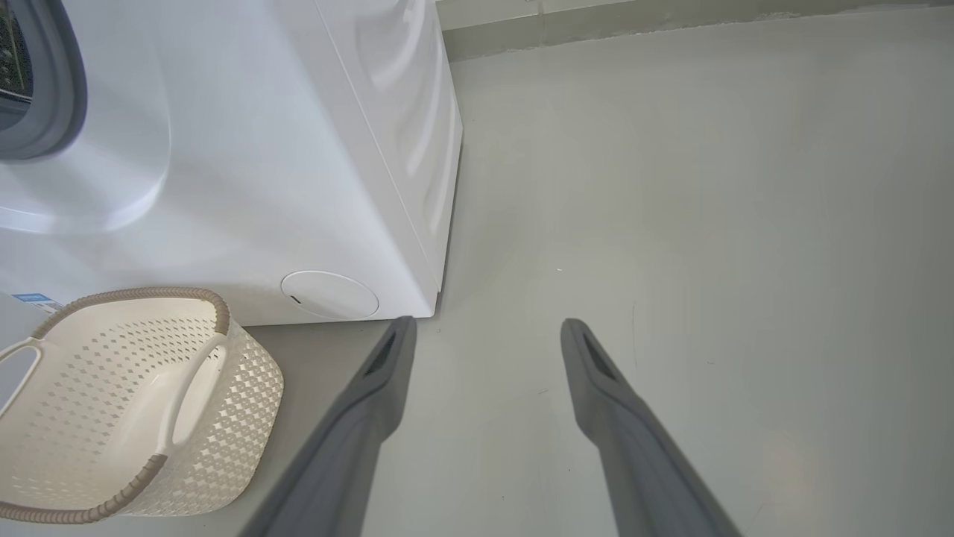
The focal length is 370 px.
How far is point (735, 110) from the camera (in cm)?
58.6
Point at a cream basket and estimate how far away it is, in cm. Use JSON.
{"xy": [238, 403], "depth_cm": 35.5}
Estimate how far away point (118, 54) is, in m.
0.216
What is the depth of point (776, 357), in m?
0.361
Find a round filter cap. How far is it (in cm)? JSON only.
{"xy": [329, 294], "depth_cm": 40.8}
